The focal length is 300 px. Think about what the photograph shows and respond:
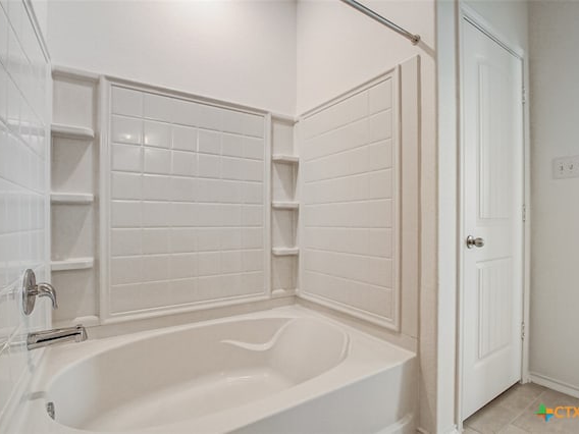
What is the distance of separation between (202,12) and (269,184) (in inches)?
43.1

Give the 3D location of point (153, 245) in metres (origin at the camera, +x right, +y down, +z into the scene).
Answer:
(-0.73, 0.15, 1.65)

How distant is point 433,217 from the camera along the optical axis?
1.30 m

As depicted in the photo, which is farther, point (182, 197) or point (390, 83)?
point (182, 197)

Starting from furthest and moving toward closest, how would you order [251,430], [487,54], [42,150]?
1. [487,54]
2. [42,150]
3. [251,430]

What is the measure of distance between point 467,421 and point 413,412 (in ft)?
1.35

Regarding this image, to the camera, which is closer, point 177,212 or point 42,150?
point 42,150

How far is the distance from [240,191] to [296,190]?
412mm

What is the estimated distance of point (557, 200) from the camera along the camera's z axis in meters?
1.77

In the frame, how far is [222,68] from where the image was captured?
6.21 ft

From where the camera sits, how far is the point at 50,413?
3.38 feet

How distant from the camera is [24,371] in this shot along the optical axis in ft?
3.32

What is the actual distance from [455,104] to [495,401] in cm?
162

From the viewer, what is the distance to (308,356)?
1704 millimetres

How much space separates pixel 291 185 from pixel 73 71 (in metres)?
1.32

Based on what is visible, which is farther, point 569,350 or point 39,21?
point 569,350

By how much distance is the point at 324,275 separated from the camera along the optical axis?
1872 mm

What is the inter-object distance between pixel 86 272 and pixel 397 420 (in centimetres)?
158

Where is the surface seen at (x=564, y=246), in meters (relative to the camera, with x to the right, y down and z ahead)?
(1.61, 0.17, 1.75)

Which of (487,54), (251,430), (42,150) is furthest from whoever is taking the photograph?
(487,54)

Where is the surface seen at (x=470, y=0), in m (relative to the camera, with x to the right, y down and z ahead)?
(0.90, -1.07, 1.48)

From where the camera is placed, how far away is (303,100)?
2.10 meters

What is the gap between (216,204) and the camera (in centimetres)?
183
